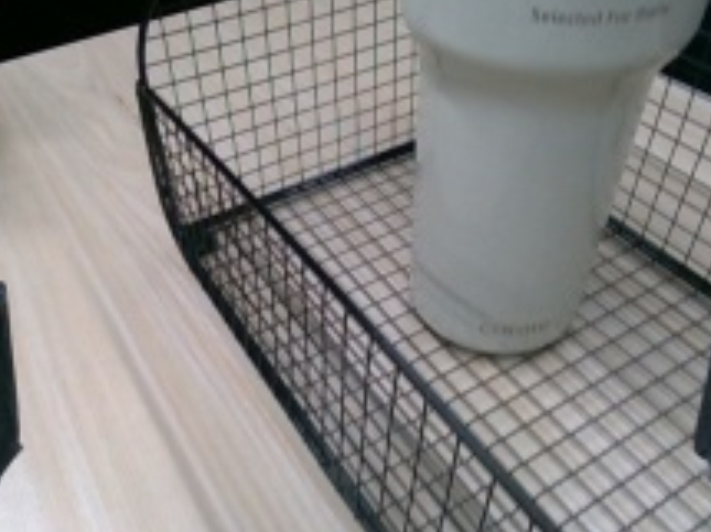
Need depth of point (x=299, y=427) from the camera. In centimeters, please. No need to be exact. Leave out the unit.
30

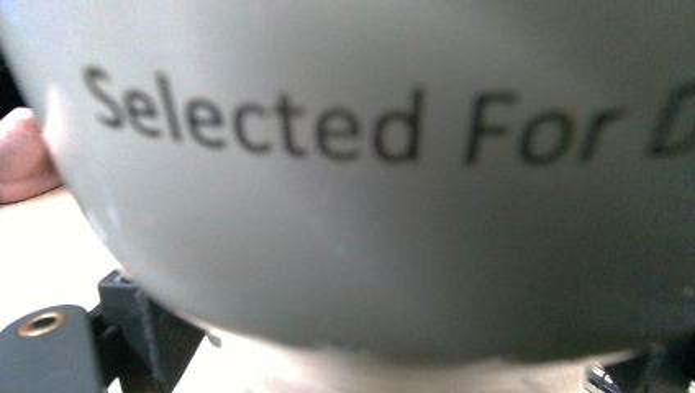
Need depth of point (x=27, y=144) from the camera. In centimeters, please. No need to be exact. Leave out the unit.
33

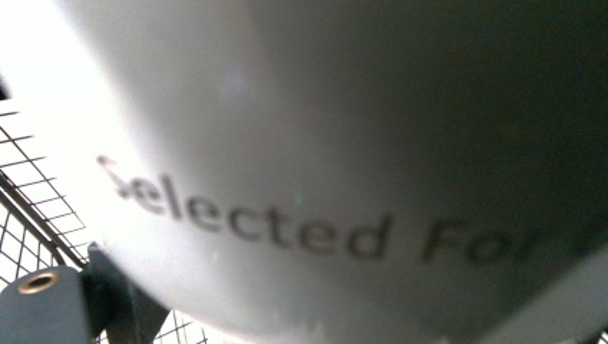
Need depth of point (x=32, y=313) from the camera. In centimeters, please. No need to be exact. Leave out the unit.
6

